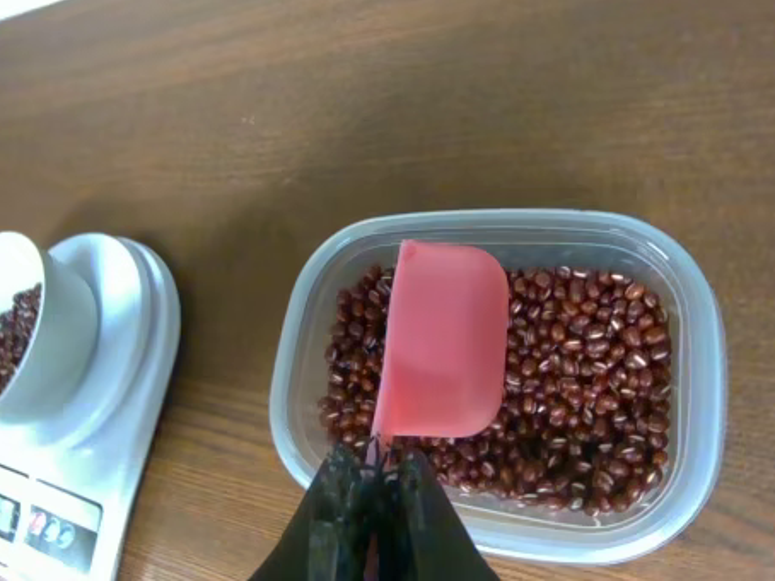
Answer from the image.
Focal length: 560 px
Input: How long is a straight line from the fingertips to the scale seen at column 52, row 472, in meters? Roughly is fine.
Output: Approximately 0.33m.
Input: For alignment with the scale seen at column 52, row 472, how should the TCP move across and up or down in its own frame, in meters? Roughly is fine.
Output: 0.21m left / 0.18m down.
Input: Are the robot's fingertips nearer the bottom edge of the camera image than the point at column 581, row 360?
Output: Yes.
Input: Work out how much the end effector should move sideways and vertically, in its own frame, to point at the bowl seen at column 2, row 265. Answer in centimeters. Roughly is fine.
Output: 25cm left / 7cm down.
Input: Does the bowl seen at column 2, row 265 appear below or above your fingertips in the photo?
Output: Above.
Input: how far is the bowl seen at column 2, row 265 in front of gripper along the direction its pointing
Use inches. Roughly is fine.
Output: Approximately 10in.
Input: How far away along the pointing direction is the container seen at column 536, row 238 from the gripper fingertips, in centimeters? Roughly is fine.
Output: Approximately 12cm.
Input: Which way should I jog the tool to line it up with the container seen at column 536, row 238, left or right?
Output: Right.
